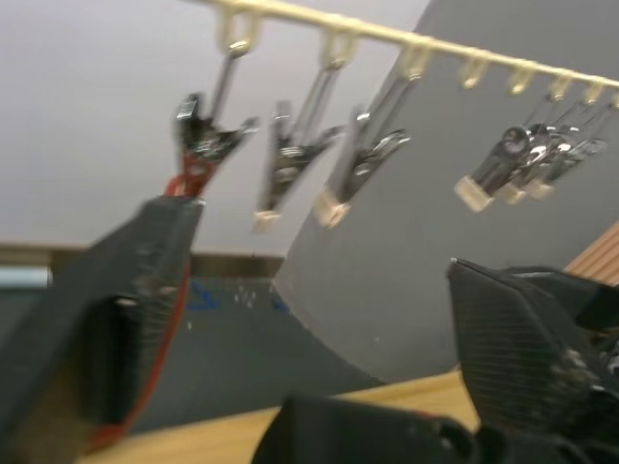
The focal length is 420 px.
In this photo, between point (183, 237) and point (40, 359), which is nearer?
point (40, 359)

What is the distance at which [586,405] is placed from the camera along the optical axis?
0.067 meters

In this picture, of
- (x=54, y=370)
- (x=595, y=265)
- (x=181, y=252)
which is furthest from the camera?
(x=595, y=265)

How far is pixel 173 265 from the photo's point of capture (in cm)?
7.6

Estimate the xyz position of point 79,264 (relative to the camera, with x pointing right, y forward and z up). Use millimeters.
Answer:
(-39, 70, -5)

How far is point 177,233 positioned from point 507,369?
0.069m

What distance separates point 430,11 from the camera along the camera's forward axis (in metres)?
0.875

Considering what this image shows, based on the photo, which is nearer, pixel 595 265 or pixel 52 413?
pixel 52 413

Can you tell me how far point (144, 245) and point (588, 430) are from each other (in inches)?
3.13

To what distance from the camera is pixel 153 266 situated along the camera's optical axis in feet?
0.232

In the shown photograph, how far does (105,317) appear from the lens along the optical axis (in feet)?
0.218

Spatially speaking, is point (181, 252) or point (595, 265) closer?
point (181, 252)

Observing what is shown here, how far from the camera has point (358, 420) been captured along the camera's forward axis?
0.054m

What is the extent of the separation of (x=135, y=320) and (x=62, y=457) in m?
0.023

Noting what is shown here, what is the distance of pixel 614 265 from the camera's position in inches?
21.70

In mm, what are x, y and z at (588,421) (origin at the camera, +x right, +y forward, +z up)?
(44, 67, -30)

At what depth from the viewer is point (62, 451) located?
6.5 centimetres

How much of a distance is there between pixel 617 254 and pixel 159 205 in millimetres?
633

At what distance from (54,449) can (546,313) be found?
0.282 ft

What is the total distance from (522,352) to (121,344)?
2.79 inches

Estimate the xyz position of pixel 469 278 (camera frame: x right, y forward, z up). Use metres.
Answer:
(0.038, 0.103, -0.011)

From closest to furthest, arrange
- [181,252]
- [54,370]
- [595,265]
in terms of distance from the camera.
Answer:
1. [54,370]
2. [181,252]
3. [595,265]

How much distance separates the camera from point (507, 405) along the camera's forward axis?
0.080m
